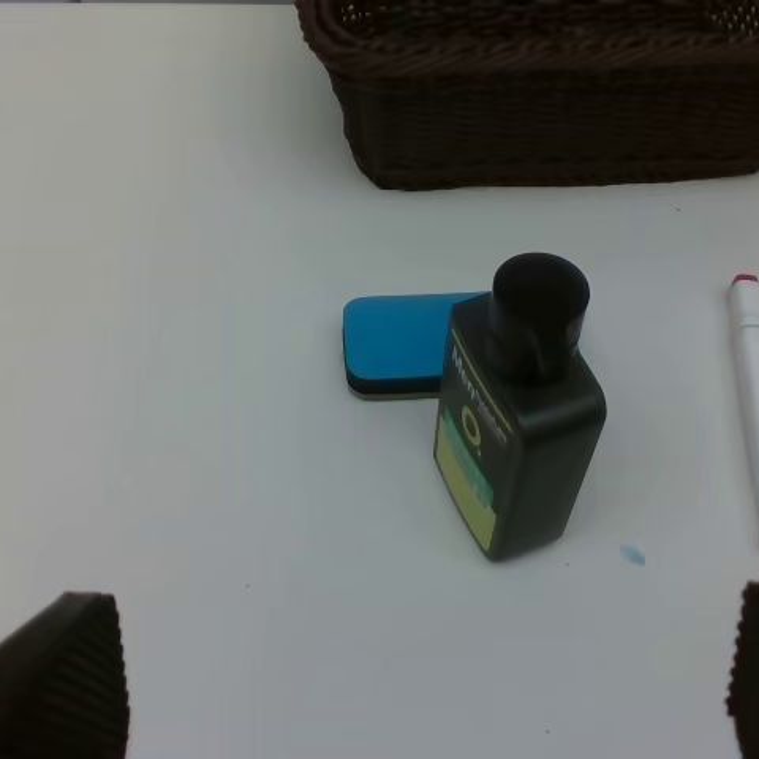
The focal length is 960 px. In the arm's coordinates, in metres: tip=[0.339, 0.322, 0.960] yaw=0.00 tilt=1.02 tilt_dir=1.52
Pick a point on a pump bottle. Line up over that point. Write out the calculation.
Pump bottle: pixel (521, 427)
Spot straight below the gripper: below the image
Error right in the image ≈ 0.052 m
Error up in the image ≈ 0.126 m
Image right, in the arm's axes = (cos(yaw), sin(yaw)) = (cos(0.00), sin(0.00)) = (1.000, 0.000)
Image up, in the arm's axes = (-sin(yaw), cos(yaw)) = (0.000, 1.000)
Move = error right · image right + error up · image up = 0.052 · (1.000, 0.000) + 0.126 · (0.000, 1.000) = (0.052, 0.126) m
New position = tip + move = (0.339, 0.322) + (0.052, 0.126) = (0.391, 0.448) m
Length of the move = √(0.052² + 0.126²) = 0.136 m
Lined up before moving (within 0.02 m)? 0.136 ≥ 0.02, so no
